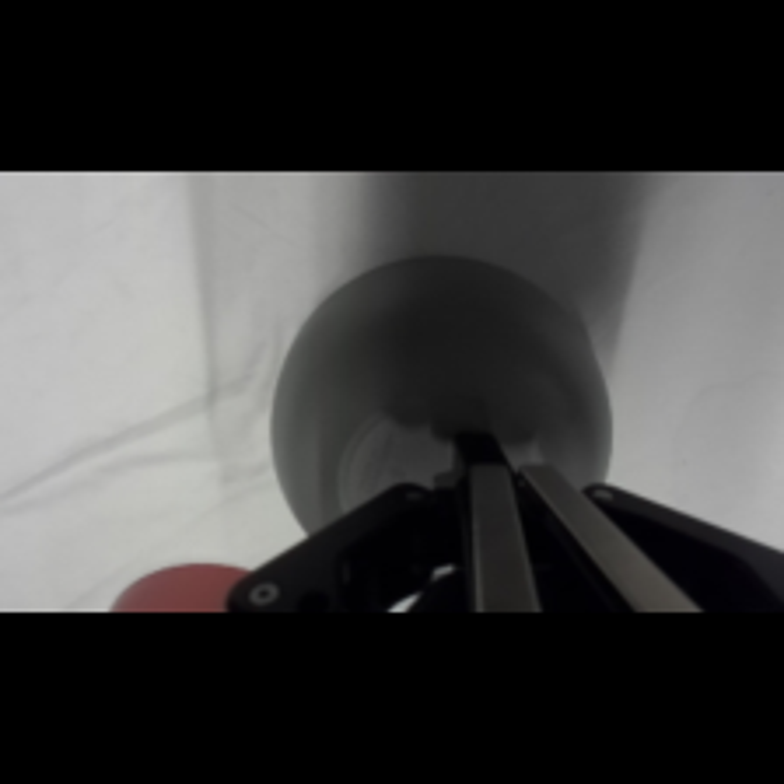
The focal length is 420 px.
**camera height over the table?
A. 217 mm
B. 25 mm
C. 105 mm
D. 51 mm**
A.

